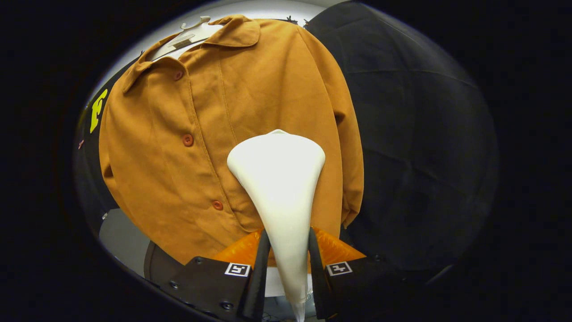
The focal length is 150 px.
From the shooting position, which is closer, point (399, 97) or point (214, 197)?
point (214, 197)

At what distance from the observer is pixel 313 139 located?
181 mm

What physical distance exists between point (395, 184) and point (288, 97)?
555 mm

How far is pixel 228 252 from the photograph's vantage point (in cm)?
8.5

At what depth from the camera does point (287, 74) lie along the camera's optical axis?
0.15 metres

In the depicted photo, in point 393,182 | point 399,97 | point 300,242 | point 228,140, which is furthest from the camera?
point 393,182

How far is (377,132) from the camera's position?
1.655 ft

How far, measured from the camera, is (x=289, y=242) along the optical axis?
11.6 centimetres

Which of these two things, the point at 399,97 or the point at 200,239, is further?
the point at 399,97

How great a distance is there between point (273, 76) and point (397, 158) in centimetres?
53.4

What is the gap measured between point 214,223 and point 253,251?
0.12 m

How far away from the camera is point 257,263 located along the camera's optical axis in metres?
0.08

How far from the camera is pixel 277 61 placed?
14.2 centimetres

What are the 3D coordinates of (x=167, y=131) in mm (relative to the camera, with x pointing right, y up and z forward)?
(-153, 51, 133)

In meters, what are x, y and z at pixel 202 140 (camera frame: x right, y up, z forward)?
(-0.102, 0.036, 0.149)

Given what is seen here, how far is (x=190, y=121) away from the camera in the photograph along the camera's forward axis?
0.14 meters

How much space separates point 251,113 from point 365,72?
2.008 feet
